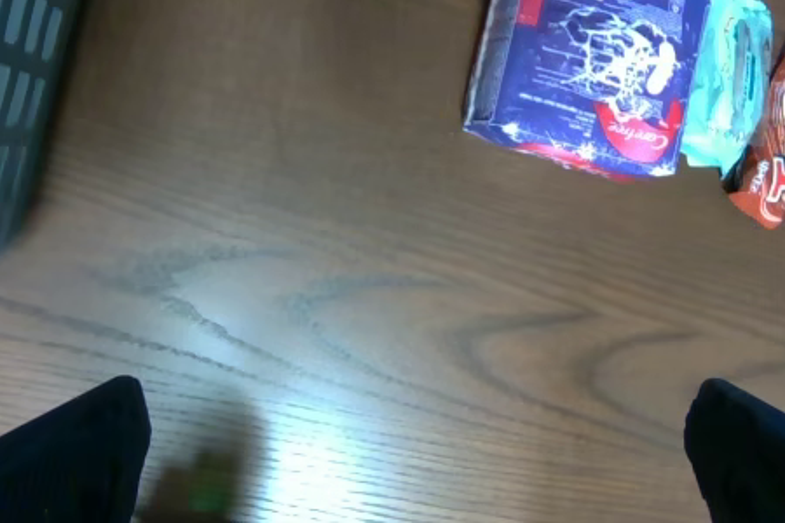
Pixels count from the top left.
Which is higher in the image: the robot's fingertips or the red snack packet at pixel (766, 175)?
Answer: the red snack packet at pixel (766, 175)
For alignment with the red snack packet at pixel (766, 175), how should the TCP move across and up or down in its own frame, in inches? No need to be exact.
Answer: right 10 inches and down 3 inches
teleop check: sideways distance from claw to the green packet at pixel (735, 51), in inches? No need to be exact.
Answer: right 8 inches
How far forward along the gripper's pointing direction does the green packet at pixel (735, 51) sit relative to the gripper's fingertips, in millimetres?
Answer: approximately 309 millimetres
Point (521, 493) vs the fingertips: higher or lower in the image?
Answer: lower
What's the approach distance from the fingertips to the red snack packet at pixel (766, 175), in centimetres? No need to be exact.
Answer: approximately 30 centimetres
